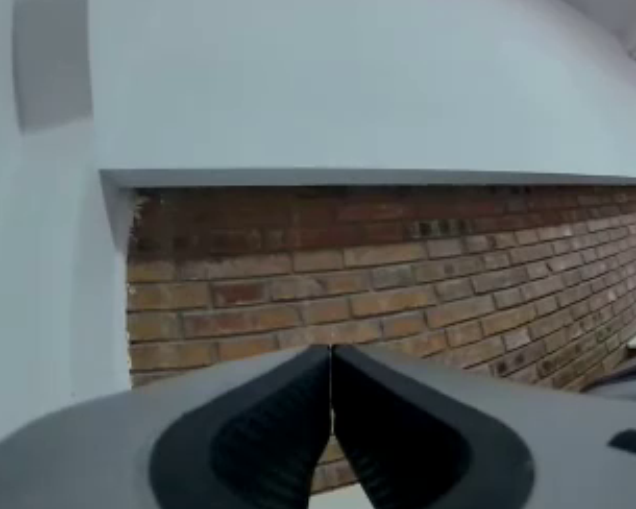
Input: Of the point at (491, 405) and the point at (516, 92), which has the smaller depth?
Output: Between the point at (491, 405) and the point at (516, 92), the one more in the foreground is the point at (491, 405).
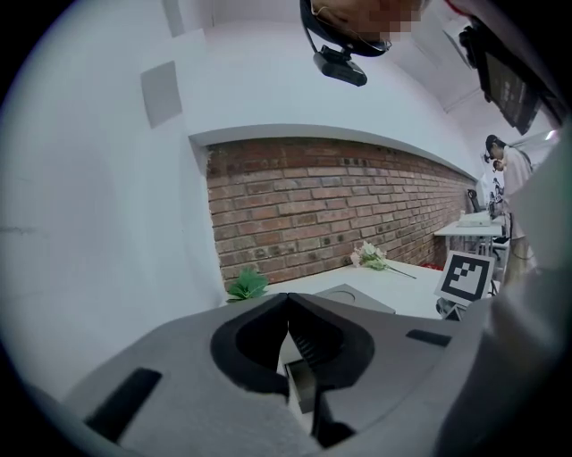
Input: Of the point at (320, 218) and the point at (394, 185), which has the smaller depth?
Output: Between the point at (320, 218) and the point at (394, 185), the one more in the foreground is the point at (320, 218).
